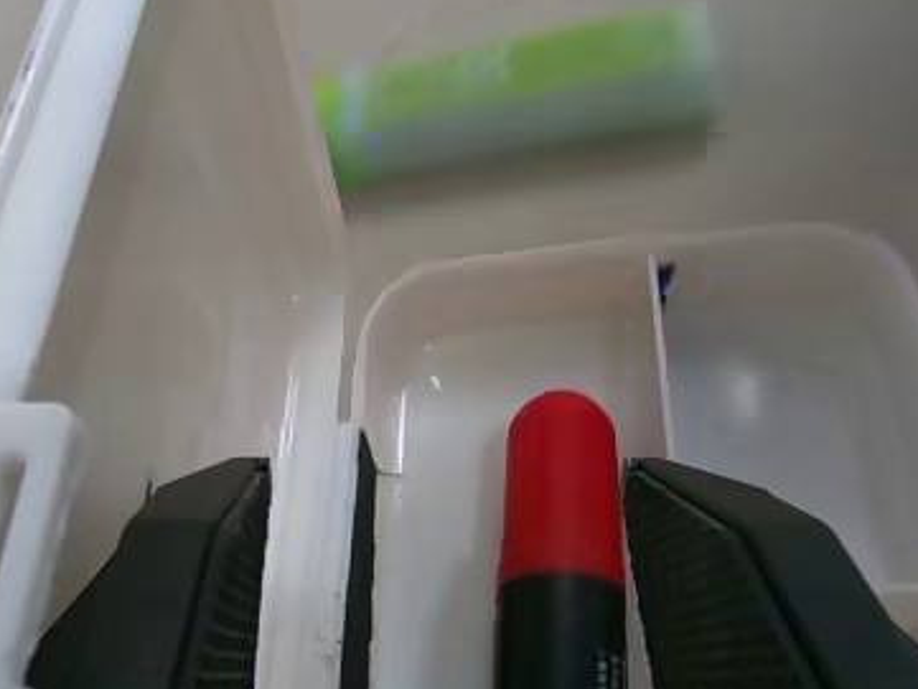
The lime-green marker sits 20.0 cm from the camera.
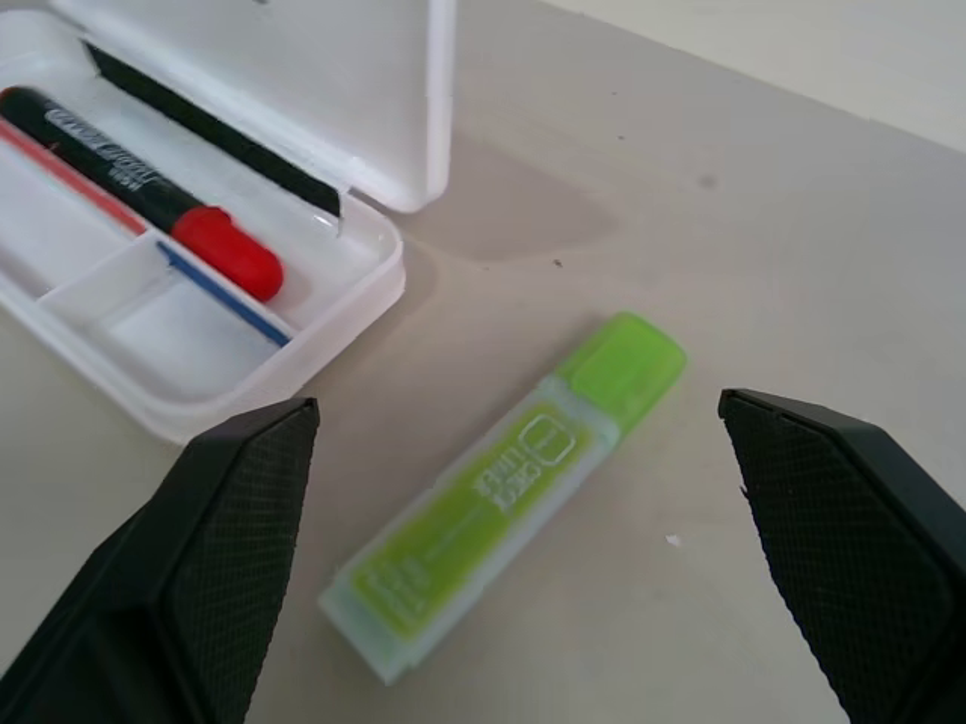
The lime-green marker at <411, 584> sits 12.3 cm from the camera.
